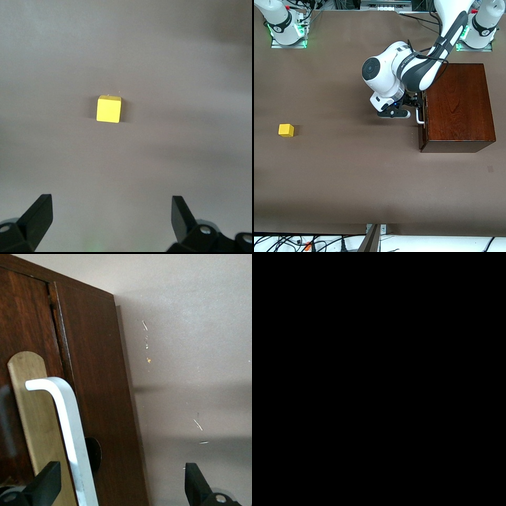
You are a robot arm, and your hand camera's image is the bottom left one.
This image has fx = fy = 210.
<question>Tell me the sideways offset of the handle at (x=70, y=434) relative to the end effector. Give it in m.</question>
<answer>Probably 0.035 m to the left.</answer>
